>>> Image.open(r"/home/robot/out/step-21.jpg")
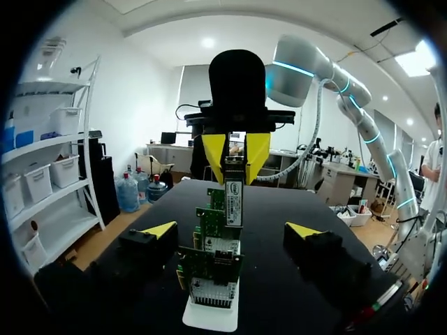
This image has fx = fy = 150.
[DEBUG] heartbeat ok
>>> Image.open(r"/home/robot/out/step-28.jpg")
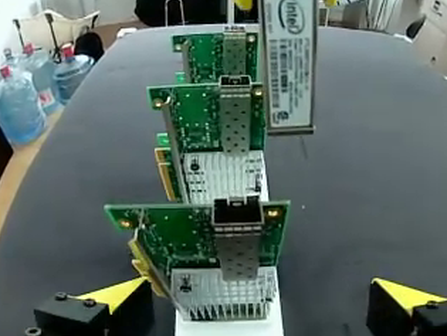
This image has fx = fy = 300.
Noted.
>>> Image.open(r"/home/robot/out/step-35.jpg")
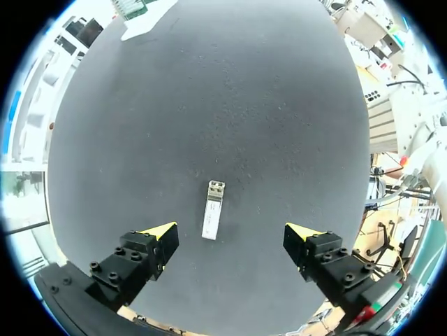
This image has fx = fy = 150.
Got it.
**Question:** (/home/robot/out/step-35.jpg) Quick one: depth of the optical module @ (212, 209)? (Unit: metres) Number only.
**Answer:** 0.13

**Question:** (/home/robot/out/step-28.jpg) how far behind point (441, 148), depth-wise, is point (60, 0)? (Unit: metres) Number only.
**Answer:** 2.02

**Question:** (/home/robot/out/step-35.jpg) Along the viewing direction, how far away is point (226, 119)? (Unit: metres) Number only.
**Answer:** 0.13

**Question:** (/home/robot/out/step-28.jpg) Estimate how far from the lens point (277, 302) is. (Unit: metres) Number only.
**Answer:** 0.21

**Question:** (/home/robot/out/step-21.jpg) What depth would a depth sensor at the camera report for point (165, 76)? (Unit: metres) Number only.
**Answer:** 2.54

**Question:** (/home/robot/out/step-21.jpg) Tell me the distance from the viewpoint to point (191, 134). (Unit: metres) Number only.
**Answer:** 2.81

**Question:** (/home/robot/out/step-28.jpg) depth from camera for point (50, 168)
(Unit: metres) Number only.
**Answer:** 0.33

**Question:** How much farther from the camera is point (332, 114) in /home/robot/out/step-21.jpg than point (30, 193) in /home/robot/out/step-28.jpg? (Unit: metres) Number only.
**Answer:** 2.17

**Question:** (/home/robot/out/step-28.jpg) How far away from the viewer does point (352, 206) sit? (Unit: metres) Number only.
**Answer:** 0.27

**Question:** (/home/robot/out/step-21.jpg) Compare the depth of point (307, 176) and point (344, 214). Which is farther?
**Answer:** point (307, 176)

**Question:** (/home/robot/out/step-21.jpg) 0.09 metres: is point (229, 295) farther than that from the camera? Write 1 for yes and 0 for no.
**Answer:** 1

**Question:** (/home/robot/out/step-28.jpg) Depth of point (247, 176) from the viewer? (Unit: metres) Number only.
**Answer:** 0.20

